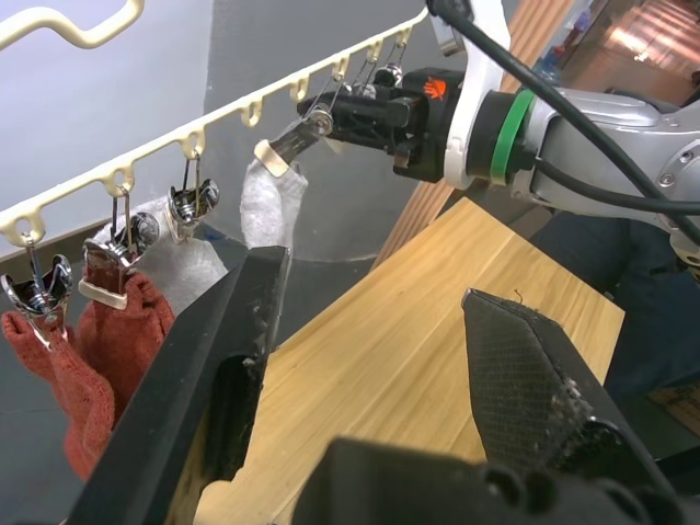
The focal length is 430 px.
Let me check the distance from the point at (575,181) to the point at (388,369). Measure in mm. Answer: 242 mm.
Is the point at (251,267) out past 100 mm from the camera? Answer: No.
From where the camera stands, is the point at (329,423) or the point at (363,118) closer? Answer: The point at (363,118).
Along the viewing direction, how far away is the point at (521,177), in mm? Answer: 221 mm.
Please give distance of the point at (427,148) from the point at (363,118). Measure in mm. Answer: 39 mm.
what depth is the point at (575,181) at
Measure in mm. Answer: 206 mm.
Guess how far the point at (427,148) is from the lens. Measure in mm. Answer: 234 mm.
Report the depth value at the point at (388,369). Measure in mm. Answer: 392 mm.
